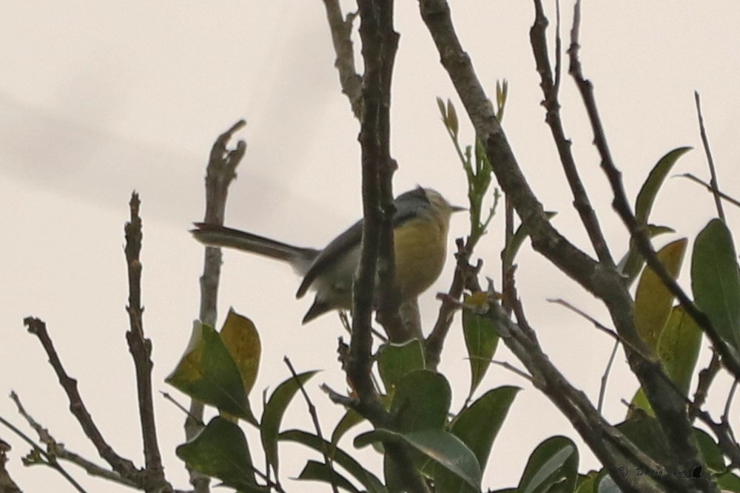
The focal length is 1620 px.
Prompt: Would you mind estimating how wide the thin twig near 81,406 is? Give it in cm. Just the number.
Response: 0.6

